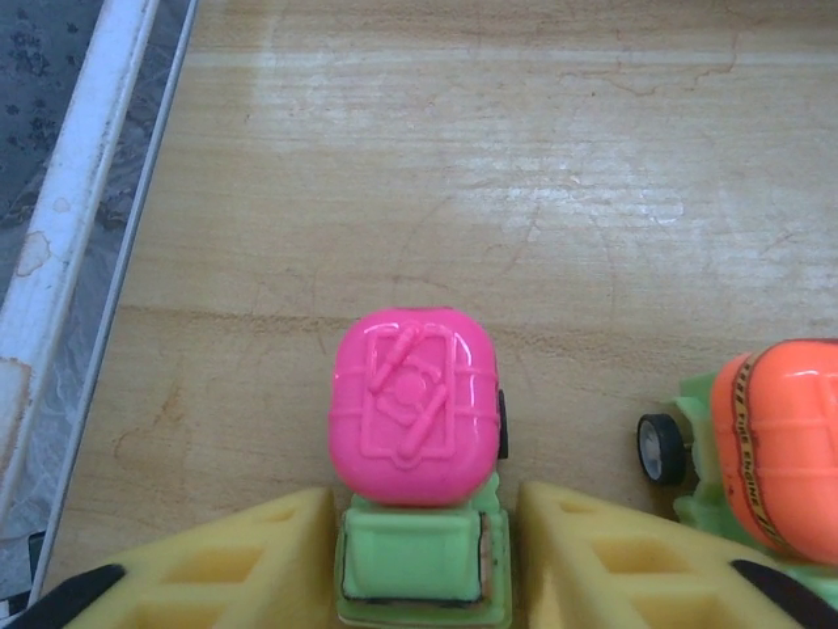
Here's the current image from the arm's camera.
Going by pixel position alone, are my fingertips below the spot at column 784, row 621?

no

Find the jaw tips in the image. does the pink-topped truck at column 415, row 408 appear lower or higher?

higher

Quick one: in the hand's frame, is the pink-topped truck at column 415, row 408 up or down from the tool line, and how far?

3.0 cm up

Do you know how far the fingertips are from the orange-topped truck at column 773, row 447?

approx. 5.6 cm

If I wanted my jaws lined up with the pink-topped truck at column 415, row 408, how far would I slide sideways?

0.2 cm to the left

